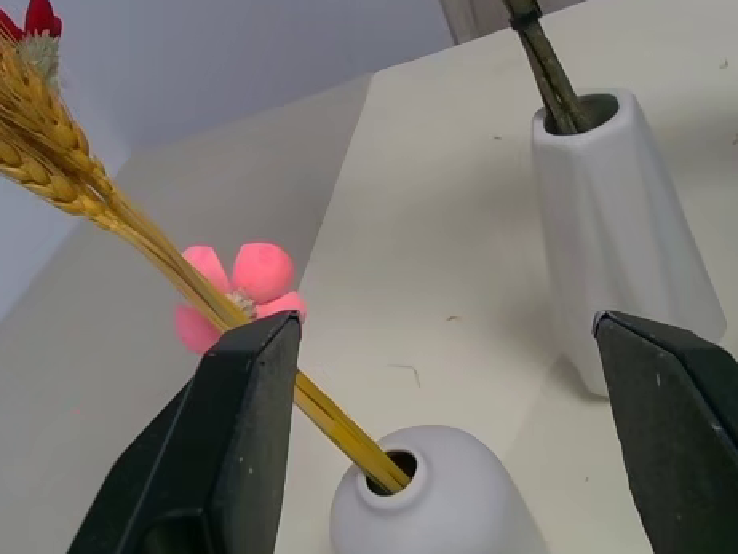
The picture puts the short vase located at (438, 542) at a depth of 0.214 meters.
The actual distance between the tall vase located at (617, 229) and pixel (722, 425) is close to 0.207 meters.
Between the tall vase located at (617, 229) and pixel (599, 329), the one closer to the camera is pixel (599, 329).
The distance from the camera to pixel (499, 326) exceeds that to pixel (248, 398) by 0.320 meters.
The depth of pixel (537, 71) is 0.239 meters.
